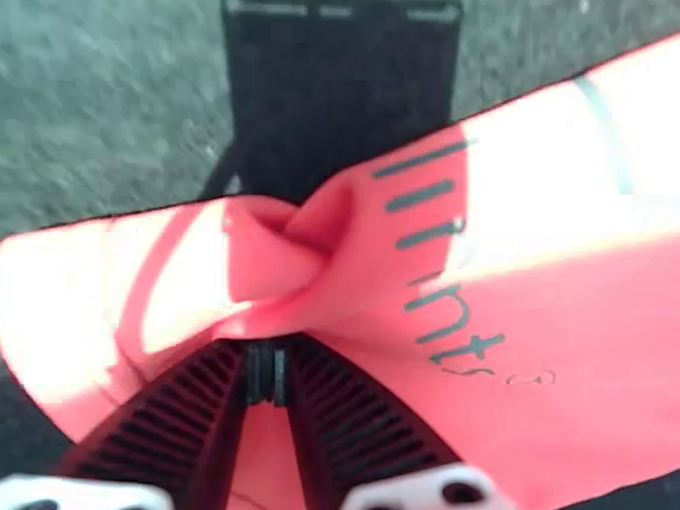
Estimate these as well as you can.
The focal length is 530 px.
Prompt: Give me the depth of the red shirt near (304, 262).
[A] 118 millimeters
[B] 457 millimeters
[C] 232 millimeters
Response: A

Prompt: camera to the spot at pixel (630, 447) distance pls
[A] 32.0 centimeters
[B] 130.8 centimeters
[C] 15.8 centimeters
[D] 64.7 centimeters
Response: C

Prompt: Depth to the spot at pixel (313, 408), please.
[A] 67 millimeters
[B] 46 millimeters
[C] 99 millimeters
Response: C

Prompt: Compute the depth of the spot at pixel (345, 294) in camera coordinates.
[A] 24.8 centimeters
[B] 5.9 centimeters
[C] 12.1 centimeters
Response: C

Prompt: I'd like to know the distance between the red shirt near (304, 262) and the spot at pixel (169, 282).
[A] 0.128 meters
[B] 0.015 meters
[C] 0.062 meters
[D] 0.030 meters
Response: D

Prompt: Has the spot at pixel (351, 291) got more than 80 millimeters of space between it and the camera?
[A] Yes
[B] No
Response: A

